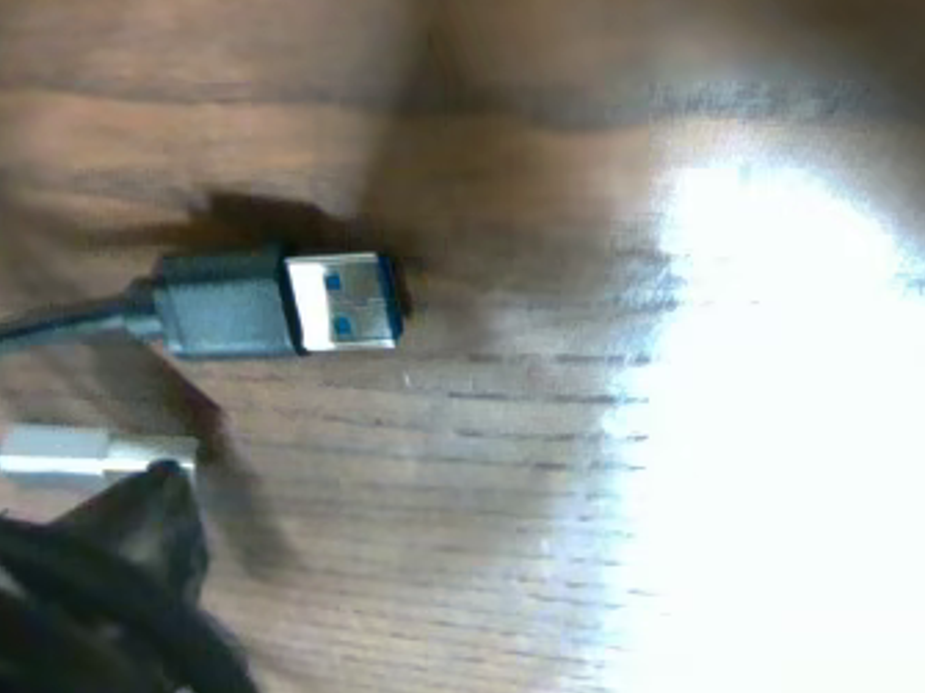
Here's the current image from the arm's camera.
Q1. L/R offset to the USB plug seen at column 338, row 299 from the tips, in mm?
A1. Left: 33 millimetres.

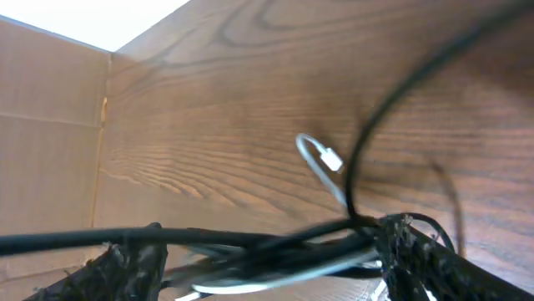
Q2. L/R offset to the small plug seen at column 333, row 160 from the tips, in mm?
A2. Right: 66 millimetres.

